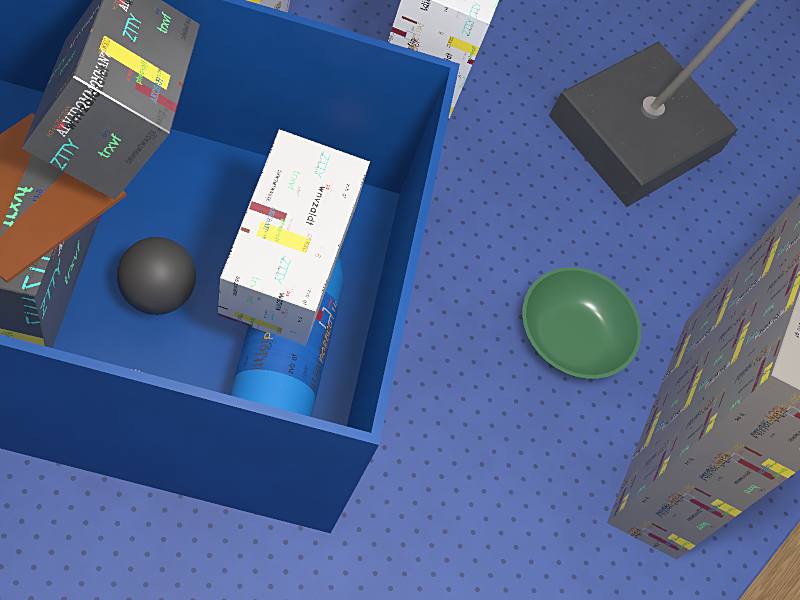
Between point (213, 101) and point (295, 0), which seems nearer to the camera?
point (213, 101)

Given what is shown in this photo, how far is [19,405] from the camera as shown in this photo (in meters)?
0.824

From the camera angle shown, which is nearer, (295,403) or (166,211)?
(295,403)

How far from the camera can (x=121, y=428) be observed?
2.707ft

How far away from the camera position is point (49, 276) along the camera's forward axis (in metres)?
0.874

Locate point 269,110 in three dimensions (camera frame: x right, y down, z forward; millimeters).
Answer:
(-100, -146, 1001)

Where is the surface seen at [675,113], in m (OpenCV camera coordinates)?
(0.237, -0.161, 1.121)

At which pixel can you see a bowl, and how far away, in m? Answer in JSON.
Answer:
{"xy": [581, 323], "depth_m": 1.042}

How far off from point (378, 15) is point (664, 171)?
287 millimetres

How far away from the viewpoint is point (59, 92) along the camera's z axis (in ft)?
2.684

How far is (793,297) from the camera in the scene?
77.9 cm

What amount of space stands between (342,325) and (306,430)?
228 mm

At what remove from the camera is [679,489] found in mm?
884

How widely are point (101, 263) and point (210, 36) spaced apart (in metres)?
0.188

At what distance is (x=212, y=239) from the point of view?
3.300ft

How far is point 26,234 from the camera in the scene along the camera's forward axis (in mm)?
868

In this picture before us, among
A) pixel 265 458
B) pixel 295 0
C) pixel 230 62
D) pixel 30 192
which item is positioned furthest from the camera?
pixel 295 0

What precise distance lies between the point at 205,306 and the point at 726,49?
569mm
